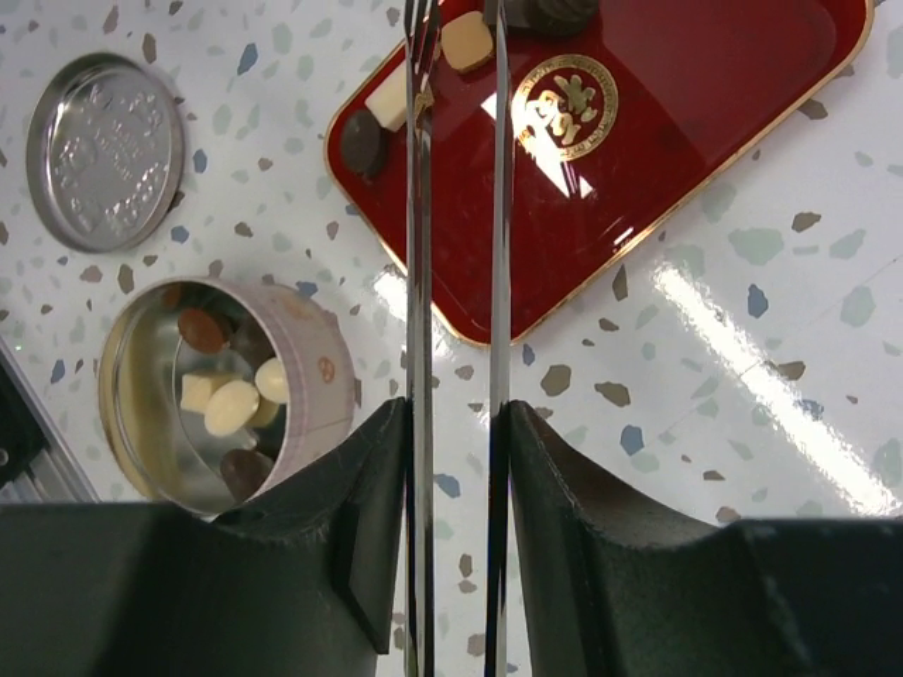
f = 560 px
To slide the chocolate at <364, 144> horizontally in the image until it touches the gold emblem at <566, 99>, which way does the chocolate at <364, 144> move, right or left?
right
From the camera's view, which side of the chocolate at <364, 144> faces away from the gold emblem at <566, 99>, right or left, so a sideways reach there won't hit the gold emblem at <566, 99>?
left
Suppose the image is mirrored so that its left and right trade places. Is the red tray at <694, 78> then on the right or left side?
left
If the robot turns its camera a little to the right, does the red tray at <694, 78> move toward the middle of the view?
yes
